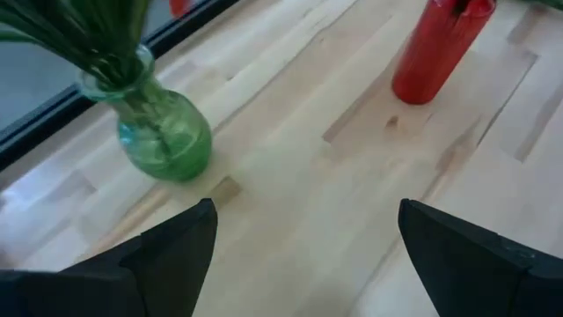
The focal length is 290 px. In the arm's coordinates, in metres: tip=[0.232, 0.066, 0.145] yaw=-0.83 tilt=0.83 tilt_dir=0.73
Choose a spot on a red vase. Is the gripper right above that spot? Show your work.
Red vase: at (446, 31)
Where the gripper would land: (295, 266)
Error right in the image ≈ 0.129 m
Error up in the image ≈ 0.176 m
Image right, in the arm's axes = (cos(yaw), sin(yaw)) = (cos(-0.83), sin(-0.83)) = (0.675, -0.738)
Image up, in the arm's axes = (-sin(yaw), cos(yaw)) = (0.738, 0.675)
Move = error right * image right + error up * image up = 0.129 * (0.675, -0.738) + 0.176 * (0.738, 0.675) = (0.217, 0.024) m
Target = tip + move = (0.232, 0.066) + (0.217, 0.024) = (0.449, 0.090) m
Distance to move = sqrt(0.217^2 + 0.024^2) = 0.218 m
Lined up (within 0.02 m)? 0.218 >= 0.02, so no
